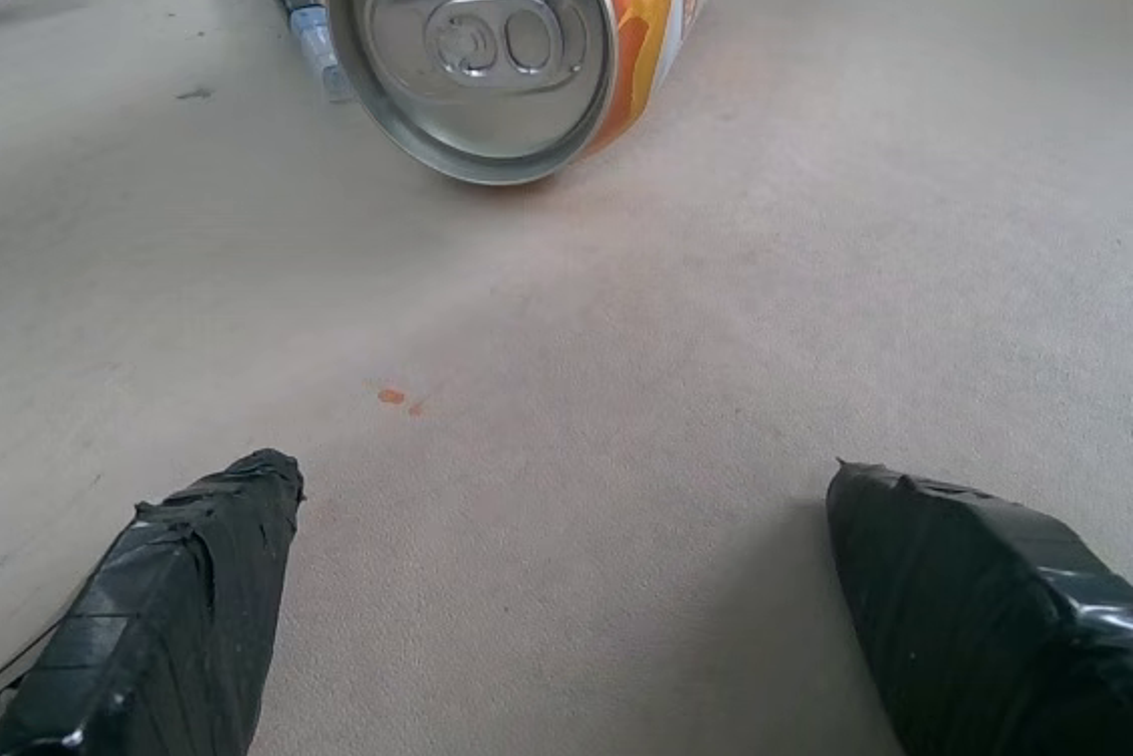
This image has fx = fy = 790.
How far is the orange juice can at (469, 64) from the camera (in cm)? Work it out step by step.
Physical size: about 5.7 cm
Edge pixels: (344, 64), (671, 64)
Size in the image = 671 - 344 = 327 px
Distance = focal length * physical size / size in the image = 790 * 5.7 / 327 = 13.8 cm
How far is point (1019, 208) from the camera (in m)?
0.135
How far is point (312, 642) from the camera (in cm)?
9.5
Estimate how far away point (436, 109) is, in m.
0.138
